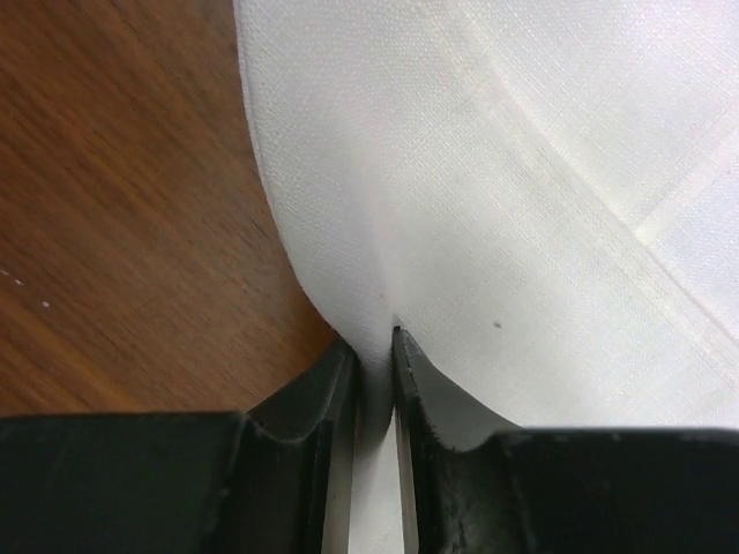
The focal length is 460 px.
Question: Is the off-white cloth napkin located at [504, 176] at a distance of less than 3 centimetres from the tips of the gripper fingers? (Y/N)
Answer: N

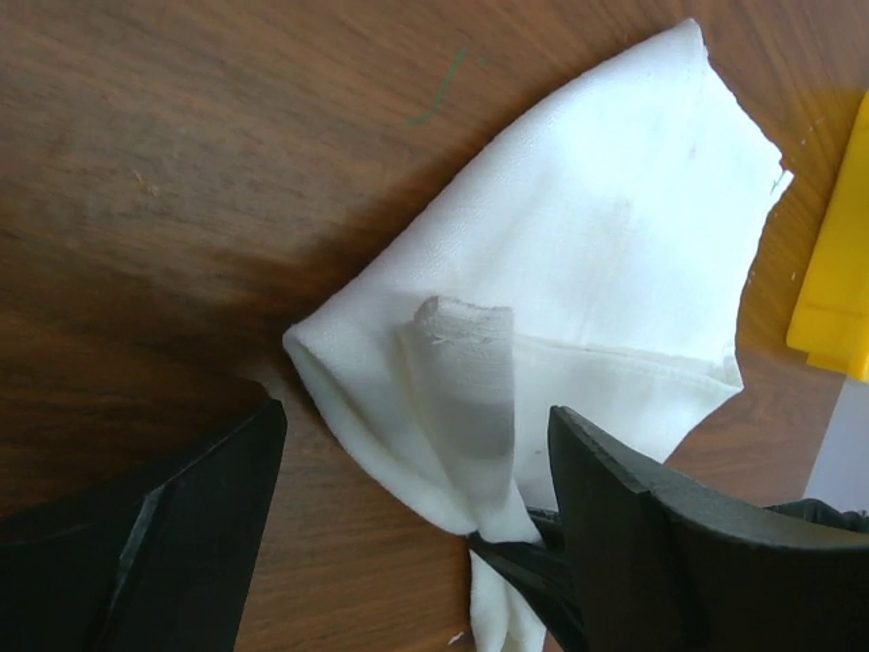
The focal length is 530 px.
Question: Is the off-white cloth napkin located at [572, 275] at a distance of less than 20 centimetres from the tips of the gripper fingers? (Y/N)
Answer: Y

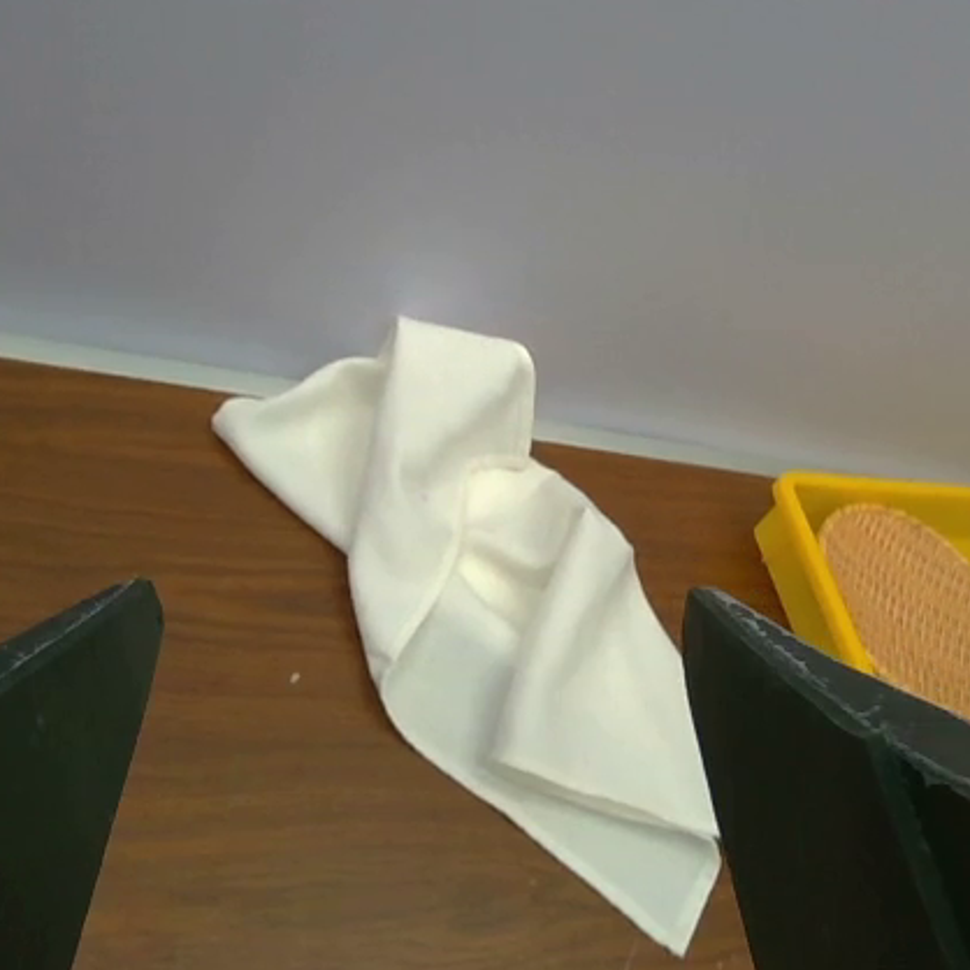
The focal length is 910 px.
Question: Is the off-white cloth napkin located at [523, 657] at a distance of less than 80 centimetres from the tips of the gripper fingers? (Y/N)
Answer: Y

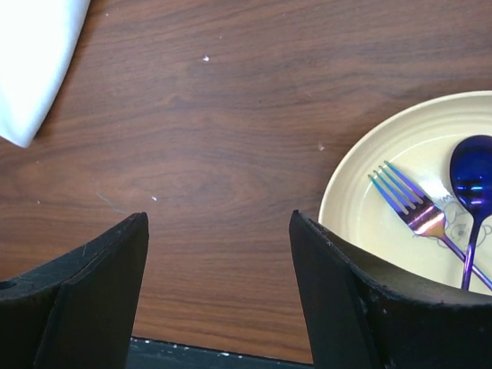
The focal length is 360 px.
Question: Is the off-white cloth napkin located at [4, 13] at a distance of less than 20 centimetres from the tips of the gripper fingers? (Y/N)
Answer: N

